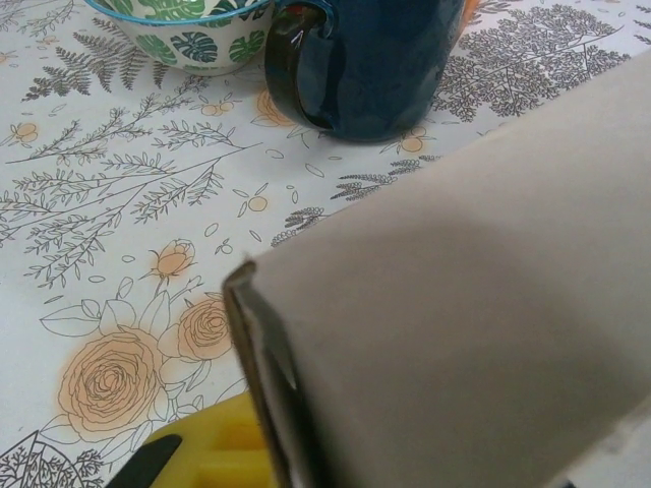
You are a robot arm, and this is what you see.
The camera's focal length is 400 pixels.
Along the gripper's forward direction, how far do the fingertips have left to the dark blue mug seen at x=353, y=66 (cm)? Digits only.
11.8
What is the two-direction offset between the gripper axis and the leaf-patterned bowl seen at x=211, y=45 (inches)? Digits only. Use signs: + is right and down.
(-2.5, -3.0)
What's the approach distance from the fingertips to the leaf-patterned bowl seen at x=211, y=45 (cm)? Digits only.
15.9
